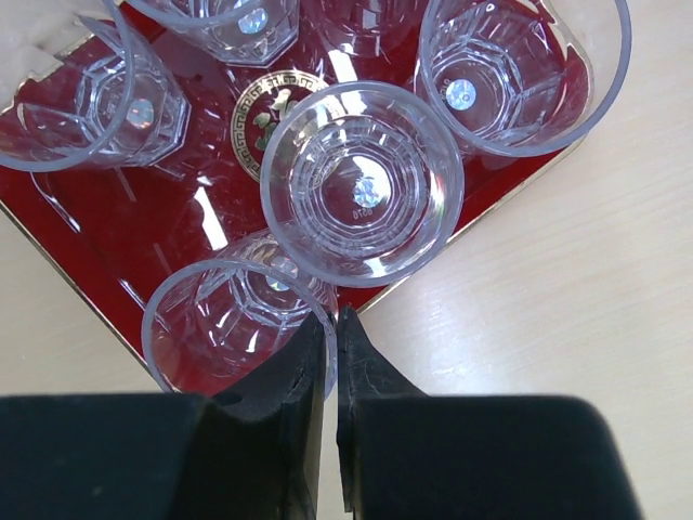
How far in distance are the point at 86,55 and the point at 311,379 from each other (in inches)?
7.04

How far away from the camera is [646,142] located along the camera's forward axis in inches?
7.98

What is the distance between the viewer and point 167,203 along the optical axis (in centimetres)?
20.4

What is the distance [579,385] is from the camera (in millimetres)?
220

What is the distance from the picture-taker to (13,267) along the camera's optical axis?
0.211 metres

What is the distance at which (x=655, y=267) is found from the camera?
8.31 inches

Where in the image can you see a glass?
(218, 326)

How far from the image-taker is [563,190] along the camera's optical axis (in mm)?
206

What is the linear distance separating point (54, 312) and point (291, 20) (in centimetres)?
18.2

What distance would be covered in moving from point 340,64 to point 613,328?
187mm

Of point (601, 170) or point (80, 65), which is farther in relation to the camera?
point (601, 170)

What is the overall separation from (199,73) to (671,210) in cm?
23.5

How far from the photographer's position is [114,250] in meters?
0.206

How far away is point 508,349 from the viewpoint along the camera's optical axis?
0.217m

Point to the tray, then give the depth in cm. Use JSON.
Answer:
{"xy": [99, 228], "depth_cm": 20.5}

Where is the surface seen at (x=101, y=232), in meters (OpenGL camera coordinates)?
(-0.120, 0.015, -0.205)

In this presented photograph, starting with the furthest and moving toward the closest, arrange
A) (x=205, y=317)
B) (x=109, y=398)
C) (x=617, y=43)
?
1. (x=617, y=43)
2. (x=205, y=317)
3. (x=109, y=398)

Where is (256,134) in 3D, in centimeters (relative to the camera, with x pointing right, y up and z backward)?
(-4.3, 6.0, -19.9)

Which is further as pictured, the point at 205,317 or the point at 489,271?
the point at 489,271
